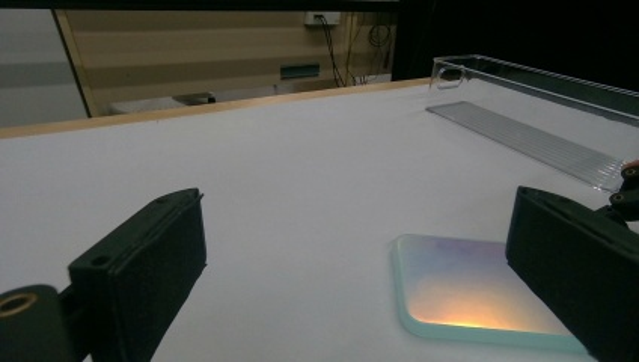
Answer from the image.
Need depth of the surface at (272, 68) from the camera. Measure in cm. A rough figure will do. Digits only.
154
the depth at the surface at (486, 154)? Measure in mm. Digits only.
369
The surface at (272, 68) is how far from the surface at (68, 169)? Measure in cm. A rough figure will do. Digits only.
135
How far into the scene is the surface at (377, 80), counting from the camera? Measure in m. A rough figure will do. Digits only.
1.84
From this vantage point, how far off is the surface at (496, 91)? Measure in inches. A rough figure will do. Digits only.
17
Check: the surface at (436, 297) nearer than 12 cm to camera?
no
